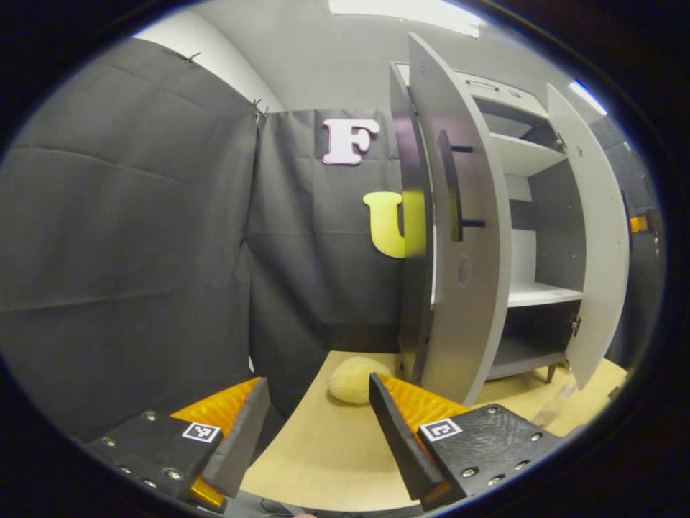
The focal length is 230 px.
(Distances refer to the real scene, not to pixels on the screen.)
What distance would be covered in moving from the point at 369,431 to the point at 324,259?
28.34 inches

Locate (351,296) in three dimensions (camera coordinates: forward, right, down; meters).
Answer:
(0.925, 0.027, 0.175)

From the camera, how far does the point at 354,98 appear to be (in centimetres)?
241.0

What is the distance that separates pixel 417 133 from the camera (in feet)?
1.39

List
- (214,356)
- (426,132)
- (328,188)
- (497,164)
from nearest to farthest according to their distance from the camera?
1. (497,164)
2. (426,132)
3. (214,356)
4. (328,188)

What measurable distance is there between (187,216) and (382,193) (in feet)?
2.50

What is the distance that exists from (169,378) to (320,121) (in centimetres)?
144.8

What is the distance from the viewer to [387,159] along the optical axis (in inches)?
38.42

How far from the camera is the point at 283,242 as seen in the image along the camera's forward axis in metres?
0.93

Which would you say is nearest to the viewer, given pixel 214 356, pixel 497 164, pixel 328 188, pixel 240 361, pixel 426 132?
pixel 497 164

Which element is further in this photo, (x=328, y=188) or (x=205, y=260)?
(x=328, y=188)

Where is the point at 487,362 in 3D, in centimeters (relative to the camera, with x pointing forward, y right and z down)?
(18.3, 15.3, 11.9)

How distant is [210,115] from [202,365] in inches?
44.01

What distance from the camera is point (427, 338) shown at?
1.429 ft

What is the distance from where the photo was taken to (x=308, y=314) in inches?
36.70

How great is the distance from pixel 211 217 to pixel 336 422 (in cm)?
84.4

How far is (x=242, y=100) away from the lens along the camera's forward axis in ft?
2.85

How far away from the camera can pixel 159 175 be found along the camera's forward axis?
18.94 inches

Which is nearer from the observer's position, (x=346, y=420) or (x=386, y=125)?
(x=346, y=420)

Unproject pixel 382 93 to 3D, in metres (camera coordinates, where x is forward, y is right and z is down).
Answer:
(2.241, 0.581, -2.457)

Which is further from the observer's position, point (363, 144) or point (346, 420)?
point (363, 144)

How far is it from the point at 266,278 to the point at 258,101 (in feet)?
3.93

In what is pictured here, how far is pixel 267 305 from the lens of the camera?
91.7 centimetres
